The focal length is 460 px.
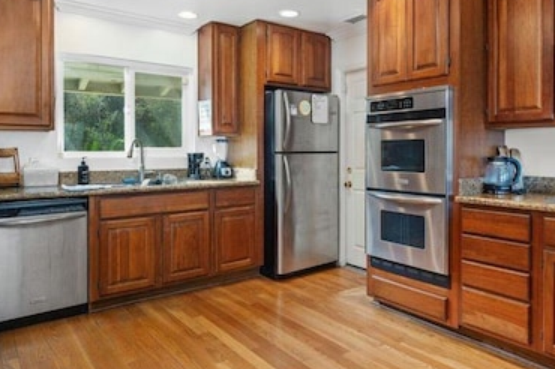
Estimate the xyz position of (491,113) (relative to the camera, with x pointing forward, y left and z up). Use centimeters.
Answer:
(296, -141, 47)

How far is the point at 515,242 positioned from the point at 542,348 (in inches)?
23.4

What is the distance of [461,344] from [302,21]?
3.08 meters

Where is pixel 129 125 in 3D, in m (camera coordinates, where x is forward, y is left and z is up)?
(4.32, 1.35, 0.54)

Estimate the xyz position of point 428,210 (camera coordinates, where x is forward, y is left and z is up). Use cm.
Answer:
(298, -100, -18)

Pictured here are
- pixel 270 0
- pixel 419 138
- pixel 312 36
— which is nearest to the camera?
pixel 419 138

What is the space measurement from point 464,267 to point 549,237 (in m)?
0.58

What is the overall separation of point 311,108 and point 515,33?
1934mm

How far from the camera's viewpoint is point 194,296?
3.84m

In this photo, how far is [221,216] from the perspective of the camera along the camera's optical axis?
4.11 meters

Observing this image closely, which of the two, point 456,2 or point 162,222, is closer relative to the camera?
point 456,2

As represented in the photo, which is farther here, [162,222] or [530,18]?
[162,222]

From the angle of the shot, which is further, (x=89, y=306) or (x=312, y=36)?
(x=312, y=36)

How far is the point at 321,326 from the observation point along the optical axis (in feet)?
10.1

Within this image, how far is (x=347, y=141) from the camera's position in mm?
4724

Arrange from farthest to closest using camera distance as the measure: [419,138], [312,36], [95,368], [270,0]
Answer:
1. [312,36]
2. [270,0]
3. [419,138]
4. [95,368]

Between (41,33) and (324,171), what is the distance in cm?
260

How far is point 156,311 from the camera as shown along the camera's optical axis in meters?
3.48

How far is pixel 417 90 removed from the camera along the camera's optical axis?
3.02 meters

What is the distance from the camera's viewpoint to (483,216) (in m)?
2.70

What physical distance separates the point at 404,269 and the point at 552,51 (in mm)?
1657

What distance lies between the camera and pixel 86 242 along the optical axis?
3.42 metres

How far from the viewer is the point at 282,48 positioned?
439 cm
